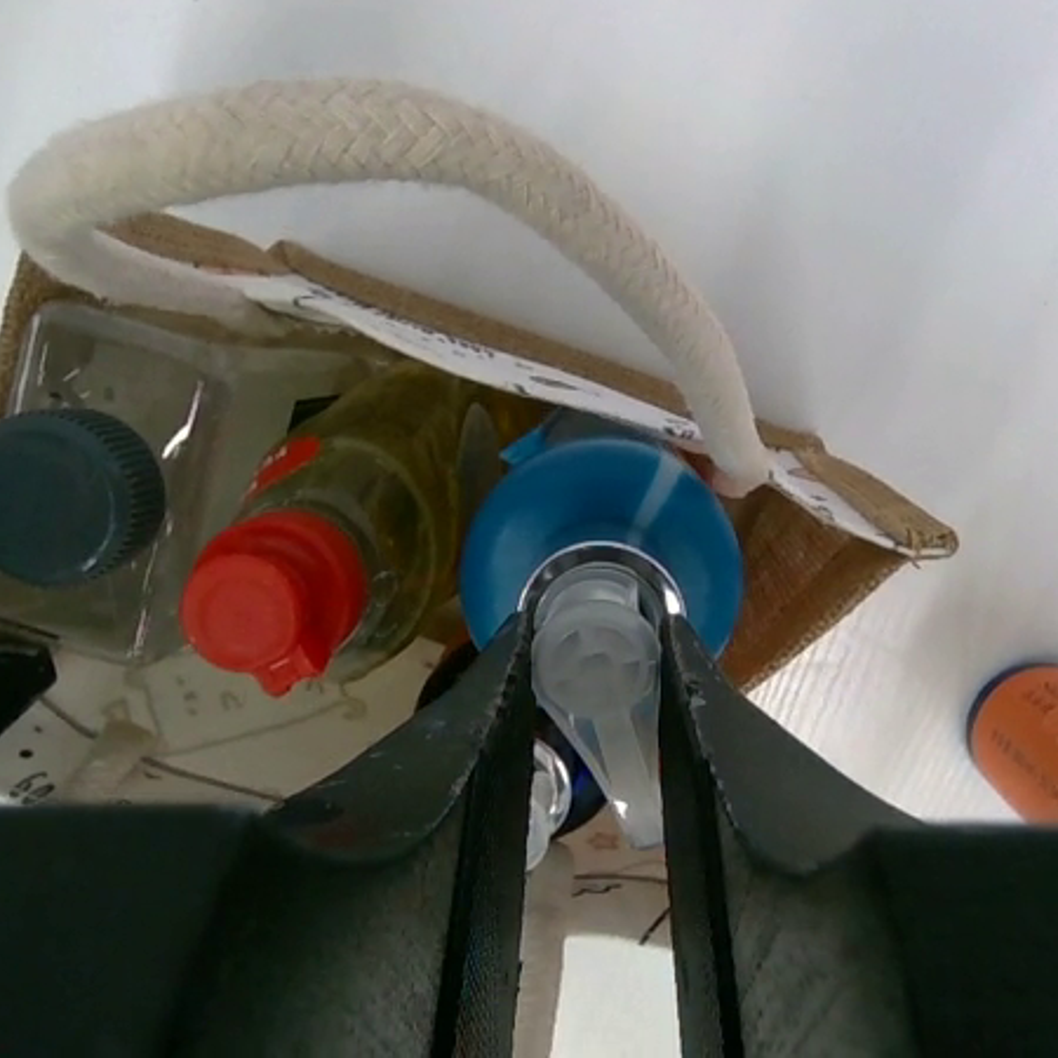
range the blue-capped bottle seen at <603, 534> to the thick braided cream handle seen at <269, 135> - 3.6 inches
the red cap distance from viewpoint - 6.0 inches
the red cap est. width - 1.1 inches
